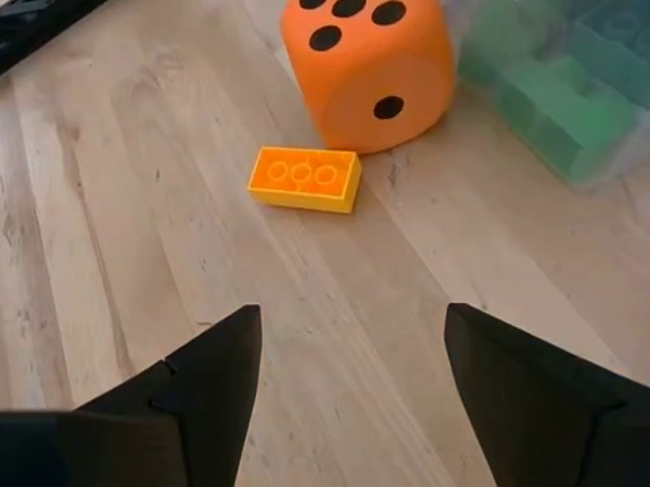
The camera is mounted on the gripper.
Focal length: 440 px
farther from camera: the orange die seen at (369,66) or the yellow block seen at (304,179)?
yellow block
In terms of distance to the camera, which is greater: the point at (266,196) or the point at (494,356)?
point at (266,196)
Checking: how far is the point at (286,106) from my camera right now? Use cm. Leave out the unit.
32.1
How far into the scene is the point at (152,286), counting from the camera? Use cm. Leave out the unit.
29.2
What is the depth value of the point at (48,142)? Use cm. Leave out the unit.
38.7
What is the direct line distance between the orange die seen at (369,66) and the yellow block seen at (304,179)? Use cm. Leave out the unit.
7.5
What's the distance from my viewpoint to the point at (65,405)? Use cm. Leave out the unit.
27.4
